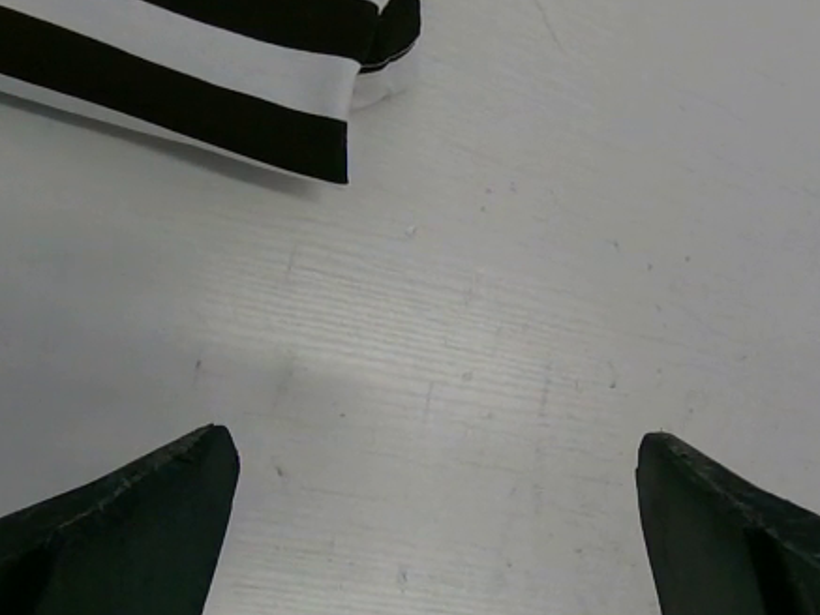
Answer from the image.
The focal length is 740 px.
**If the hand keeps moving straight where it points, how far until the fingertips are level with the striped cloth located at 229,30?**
0.141 m

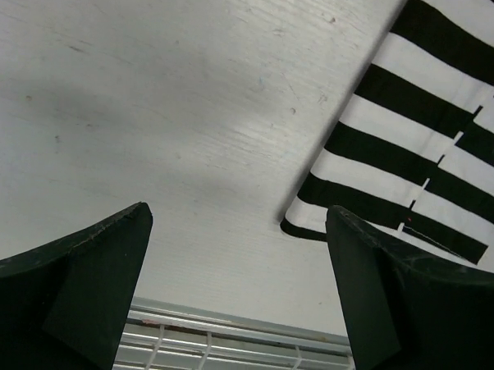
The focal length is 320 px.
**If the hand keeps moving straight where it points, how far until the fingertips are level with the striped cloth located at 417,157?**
0.074 m

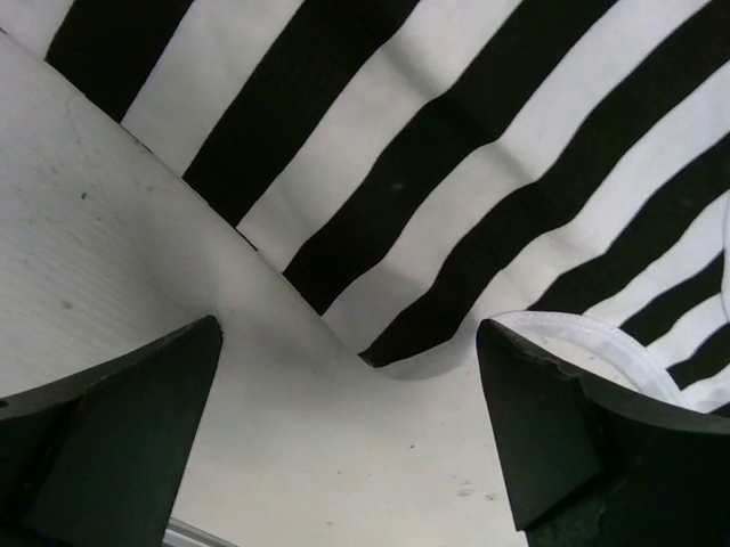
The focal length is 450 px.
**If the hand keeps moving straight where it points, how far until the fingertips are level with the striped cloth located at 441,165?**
0.027 m

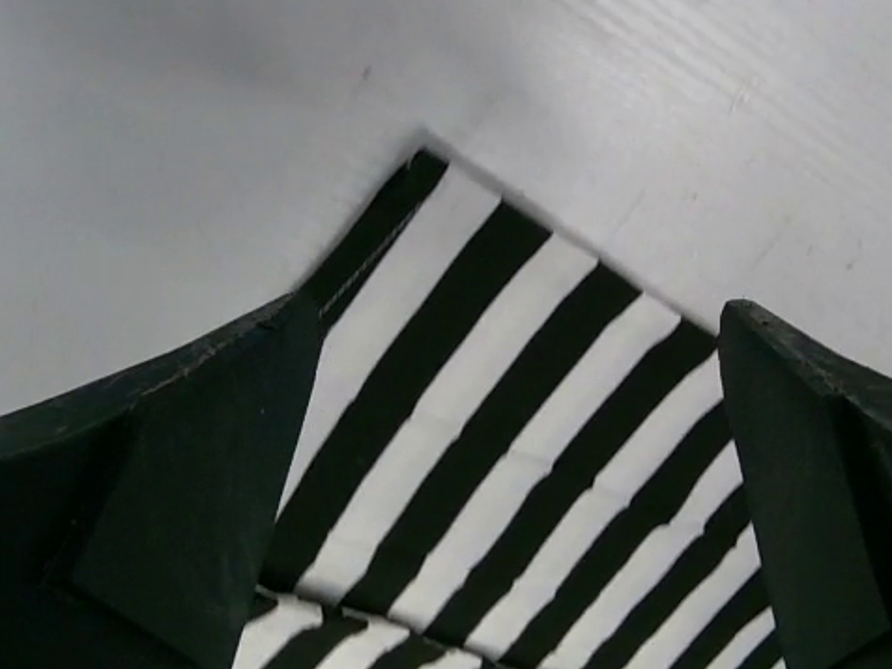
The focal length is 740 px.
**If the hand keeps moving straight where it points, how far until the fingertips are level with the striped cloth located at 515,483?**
0.017 m

